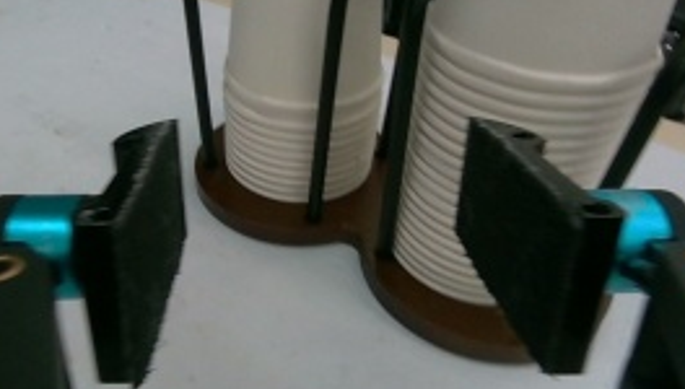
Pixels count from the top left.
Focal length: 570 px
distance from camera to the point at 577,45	163 millimeters.
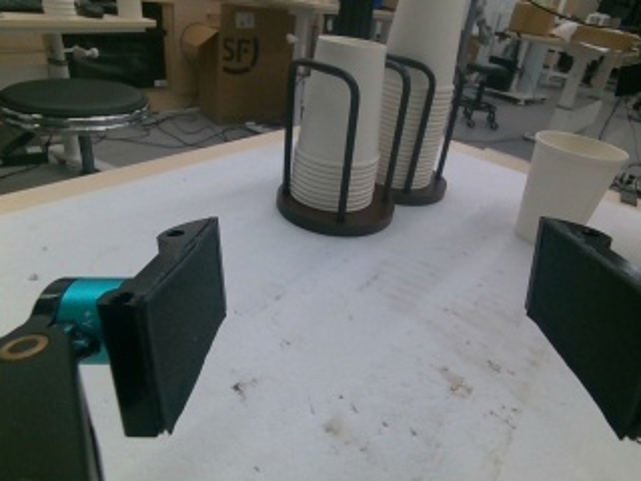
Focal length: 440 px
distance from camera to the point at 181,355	84 millimeters.
